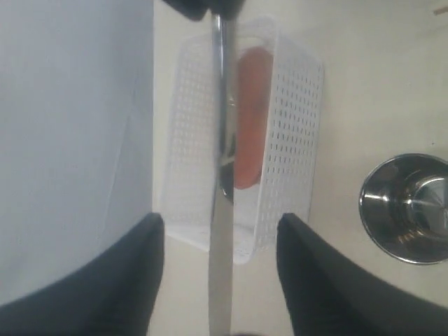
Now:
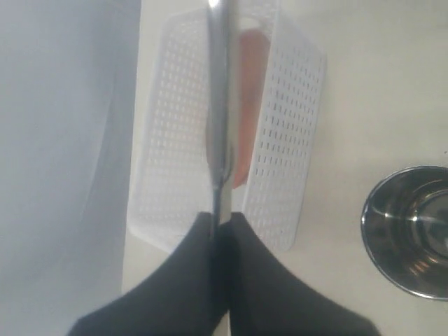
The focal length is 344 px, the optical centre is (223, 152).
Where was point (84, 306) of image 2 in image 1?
hidden
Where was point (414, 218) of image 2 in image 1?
[409, 201]
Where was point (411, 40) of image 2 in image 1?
[397, 47]
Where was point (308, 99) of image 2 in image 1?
[310, 104]
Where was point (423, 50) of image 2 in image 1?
[408, 56]
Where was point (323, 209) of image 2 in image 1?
[330, 201]
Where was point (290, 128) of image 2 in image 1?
[295, 130]
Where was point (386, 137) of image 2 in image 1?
[381, 133]
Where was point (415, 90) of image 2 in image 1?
[403, 91]
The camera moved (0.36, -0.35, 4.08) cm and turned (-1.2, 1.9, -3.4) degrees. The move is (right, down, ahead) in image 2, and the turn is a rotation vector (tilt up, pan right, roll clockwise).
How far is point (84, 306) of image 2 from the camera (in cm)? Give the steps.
Match in image 1: hidden, so can't triangulate
Depth by eye ≈ 58.7 cm
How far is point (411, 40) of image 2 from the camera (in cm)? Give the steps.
Match in image 1: (397, 47)
Lens distortion: small
Without the rotation = (397, 47) rotated by (1.2, -1.9, 3.4) degrees = (390, 51)
Disparity in x = 390 − 411 = -21 px
Pixels from centre = 390 − 223 = 167 px
Depth = (focal length × move right − pixels from centre × move ahead) ÷ disparity = (344 × 0.36 − 167 × 4.08) ÷ (-21) = (123.84 − 681.36) ÷ (-21) = -557.52 ÷ (-21) = 26.5 cm
